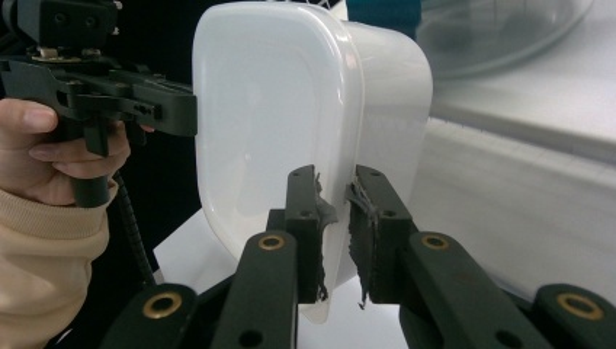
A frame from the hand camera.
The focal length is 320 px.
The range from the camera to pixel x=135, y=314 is 5.1 centimeters.
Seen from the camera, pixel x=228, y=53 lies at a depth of 15.3 centimeters.
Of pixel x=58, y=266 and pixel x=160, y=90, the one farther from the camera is pixel x=58, y=266.
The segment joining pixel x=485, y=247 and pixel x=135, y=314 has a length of 32.7 centimeters.
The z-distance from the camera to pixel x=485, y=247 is 30.4 centimeters.
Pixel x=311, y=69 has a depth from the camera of 10.1 centimeters.
